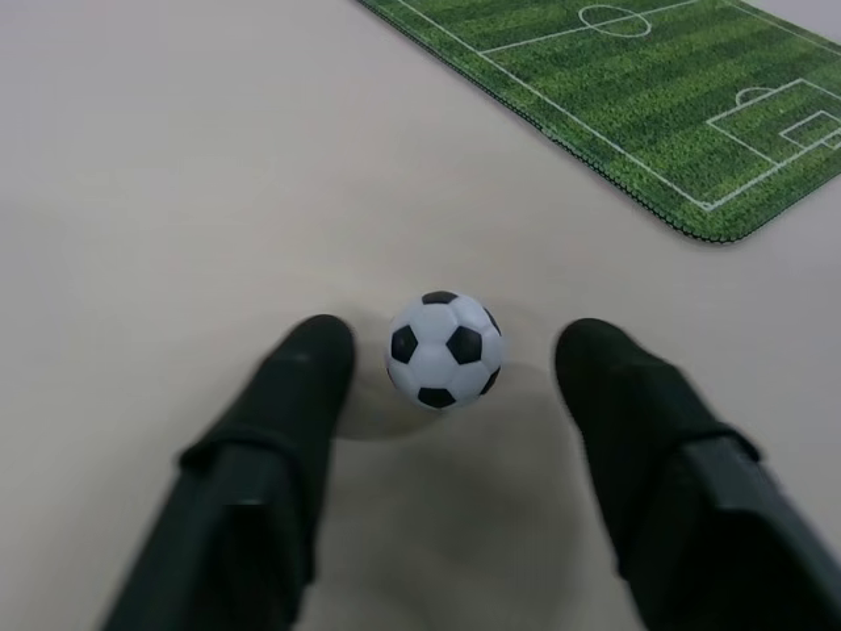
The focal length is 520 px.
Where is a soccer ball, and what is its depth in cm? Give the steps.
Location: (444, 338)
Edge pixels: (388, 350), (502, 350)
Size in the image = 502 − 388 = 114 px
True size ≈ 2.2 cm
Distance from the camera = focal length × true size ÷ size in the image = 520 × 2.2 ÷ 114 = 10.0 cm
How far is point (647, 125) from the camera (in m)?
0.172
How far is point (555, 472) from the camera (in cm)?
9.3
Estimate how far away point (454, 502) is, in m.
0.089
